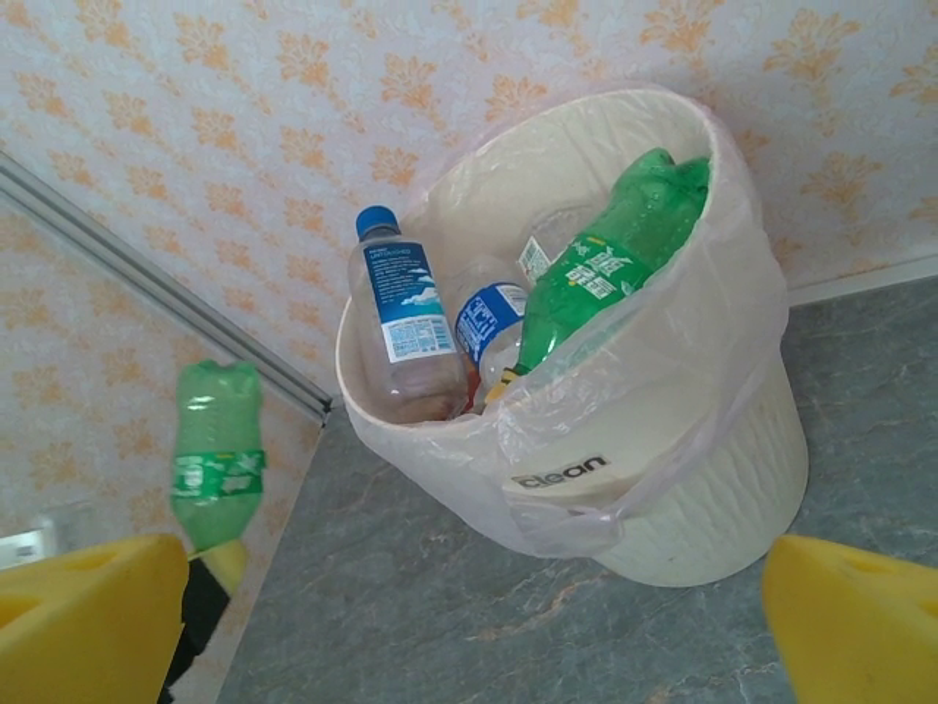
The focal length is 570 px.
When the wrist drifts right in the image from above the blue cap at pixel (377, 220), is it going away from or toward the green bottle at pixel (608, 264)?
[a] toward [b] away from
a

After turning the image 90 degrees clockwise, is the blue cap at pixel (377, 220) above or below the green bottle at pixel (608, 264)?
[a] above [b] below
a

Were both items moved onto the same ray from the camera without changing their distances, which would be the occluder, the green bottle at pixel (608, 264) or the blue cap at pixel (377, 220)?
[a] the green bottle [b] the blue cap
a

